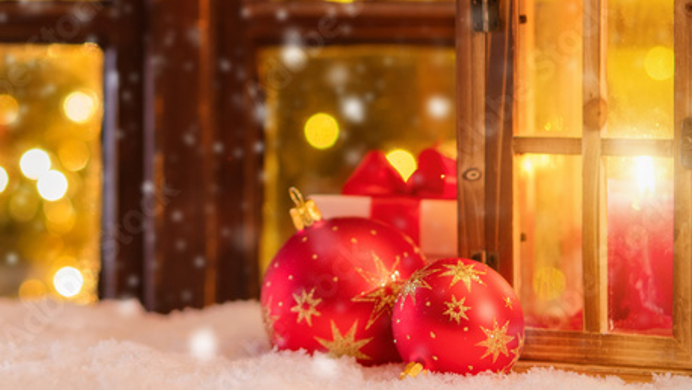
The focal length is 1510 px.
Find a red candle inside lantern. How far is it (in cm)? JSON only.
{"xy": [639, 245], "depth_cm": 70.3}
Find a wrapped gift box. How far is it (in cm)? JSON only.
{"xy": [402, 200], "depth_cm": 78.8}
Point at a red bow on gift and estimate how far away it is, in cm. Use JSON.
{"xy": [396, 185], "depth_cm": 79.8}
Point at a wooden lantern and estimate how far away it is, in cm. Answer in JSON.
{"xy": [647, 68], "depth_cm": 70.2}
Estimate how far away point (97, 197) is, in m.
0.92
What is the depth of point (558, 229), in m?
0.74
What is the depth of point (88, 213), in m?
0.93
